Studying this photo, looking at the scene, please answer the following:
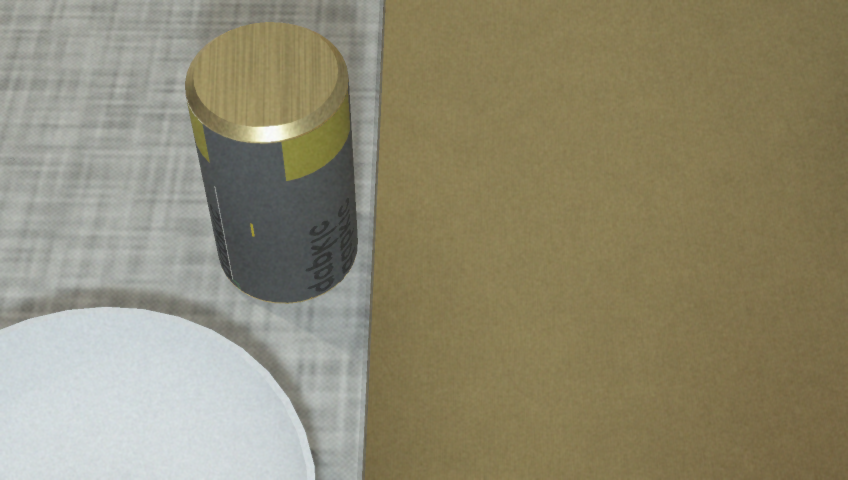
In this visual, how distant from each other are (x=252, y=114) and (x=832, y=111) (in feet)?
4.565

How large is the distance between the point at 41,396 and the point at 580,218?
3.781ft

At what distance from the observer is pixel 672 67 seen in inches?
71.00

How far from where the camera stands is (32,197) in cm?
64.4

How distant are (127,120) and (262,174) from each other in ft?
0.572

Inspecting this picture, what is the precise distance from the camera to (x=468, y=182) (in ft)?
5.513

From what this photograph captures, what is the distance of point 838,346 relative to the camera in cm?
153.8

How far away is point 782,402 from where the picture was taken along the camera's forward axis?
149.3cm

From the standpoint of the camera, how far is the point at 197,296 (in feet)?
2.003

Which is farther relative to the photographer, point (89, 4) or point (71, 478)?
point (89, 4)

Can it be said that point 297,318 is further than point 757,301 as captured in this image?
No

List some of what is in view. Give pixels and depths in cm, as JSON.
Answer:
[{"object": "can", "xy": [276, 159], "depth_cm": 52.1}]

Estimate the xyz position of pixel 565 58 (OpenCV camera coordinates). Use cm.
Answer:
(19.5, -25.0, 181.2)

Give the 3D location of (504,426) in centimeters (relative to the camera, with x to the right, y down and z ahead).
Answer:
(9.0, 20.9, 147.2)

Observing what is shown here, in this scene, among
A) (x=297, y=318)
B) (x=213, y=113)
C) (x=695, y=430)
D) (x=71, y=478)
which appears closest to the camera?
(x=213, y=113)

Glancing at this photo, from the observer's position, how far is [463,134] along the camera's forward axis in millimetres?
1728

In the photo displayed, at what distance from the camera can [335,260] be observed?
59.4 cm

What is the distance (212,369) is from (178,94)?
19.3 cm
